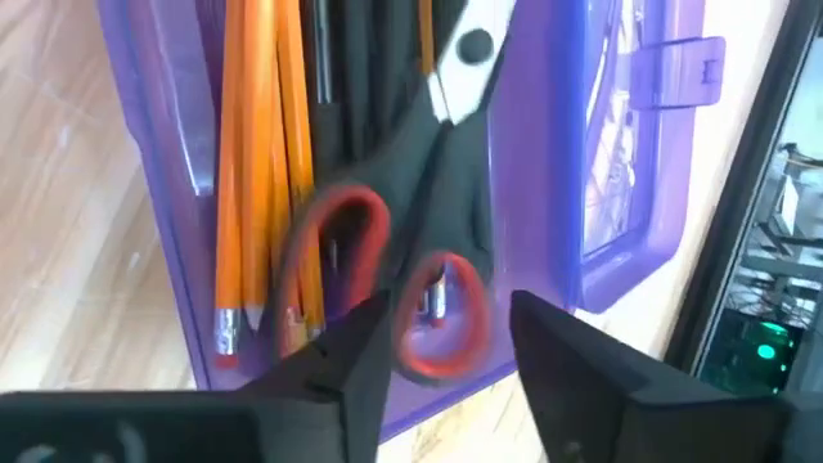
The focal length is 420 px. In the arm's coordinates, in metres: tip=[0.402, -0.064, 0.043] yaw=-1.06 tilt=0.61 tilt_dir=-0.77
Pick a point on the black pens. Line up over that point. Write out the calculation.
Black pens: at (354, 64)
Spot straight below the gripper: (381, 271)
Gap right in the image ≈ -0.006 m
Gap up in the image ≈ 0.065 m
Image right, in the arm's axes = (cos(yaw), sin(yaw)) = (cos(-1.06), sin(-1.06)) = (0.489, -0.872)
Image up, in the arm's axes = (-sin(yaw), cos(yaw)) = (0.872, 0.489)
Move = gap right × image right + gap up × image up = -0.006 × (0.489, -0.872) + 0.065 × (0.872, 0.489) = (0.054, 0.037) m
Target = tip + move = (0.402, -0.064) + (0.054, 0.037) = (0.456, -0.027) m
Distance to move = √(0.054² + 0.037²) = 0.065 m
Already lined up (within 0.02 m)? 0.065 ≥ 0.02, so no
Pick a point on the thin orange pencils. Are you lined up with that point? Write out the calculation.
Thin orange pencils: at (251, 167)
Spot straight below the gripper: (381, 271)
Gap right in the image ≈ -0.039 m
Gap up in the image ≈ 0.035 m
Image right, in the arm's axes = (cos(yaw), sin(yaw)) = (cos(-1.06), sin(-1.06)) = (0.489, -0.872)
Image up, in the arm's axes = (-sin(yaw), cos(yaw)) = (0.872, 0.489)
Move = gap right × image right + gap up × image up = -0.039 × (0.489, -0.872) + 0.035 × (0.872, 0.489) = (0.011, 0.051) m
Target = tip + move = (0.402, -0.064) + (0.011, 0.051) = (0.413, -0.013) m
Distance to move = √(0.011² + 0.051²) = 0.052 m
Lined up (within 0.02 m)? 0.052 ≥ 0.02, so no
